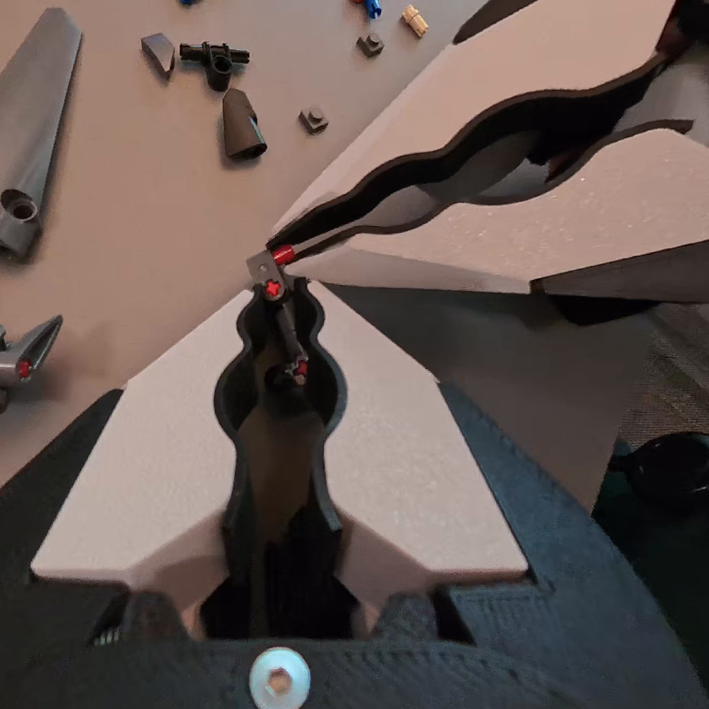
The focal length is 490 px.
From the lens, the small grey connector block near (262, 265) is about 0.139 m away.
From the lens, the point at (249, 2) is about 0.176 m away.
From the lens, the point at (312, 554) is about 0.143 m away.
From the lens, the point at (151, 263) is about 0.140 m away.
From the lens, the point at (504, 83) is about 0.115 m away.
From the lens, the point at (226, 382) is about 0.094 m away.
